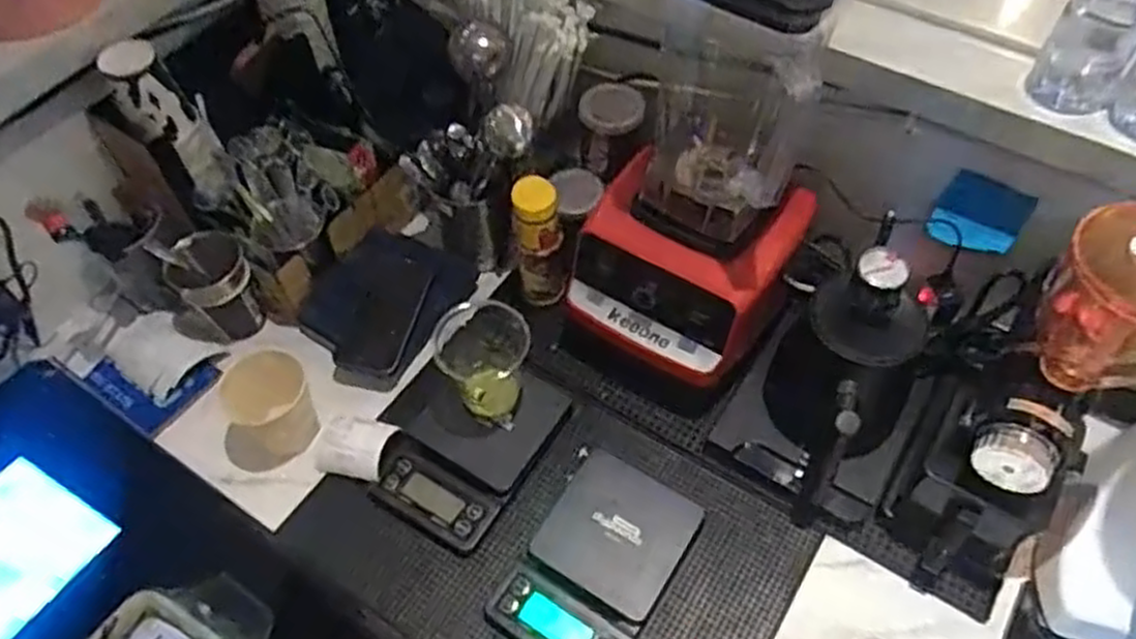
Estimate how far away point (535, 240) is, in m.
0.819
